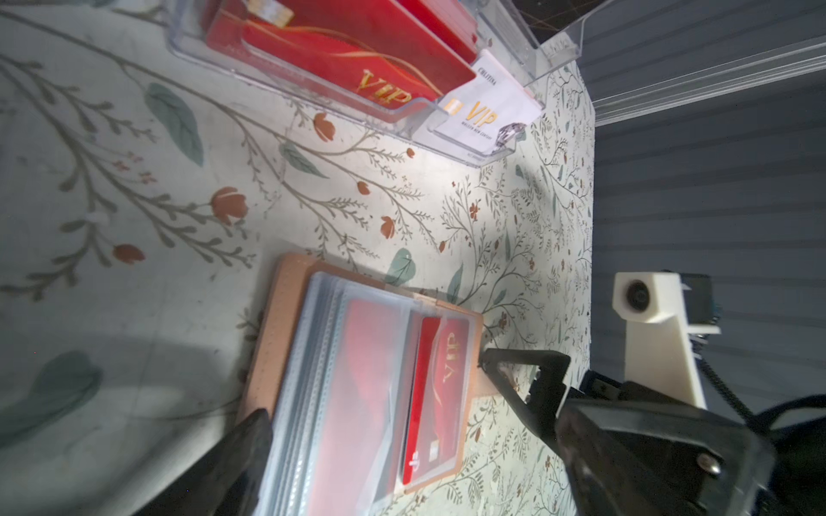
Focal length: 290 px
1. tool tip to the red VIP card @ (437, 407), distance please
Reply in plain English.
Around 0.093 metres, I'd say.
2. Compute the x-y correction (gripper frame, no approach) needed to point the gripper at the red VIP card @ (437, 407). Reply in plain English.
Move the gripper 0.017 metres to the right and 0.069 metres down.
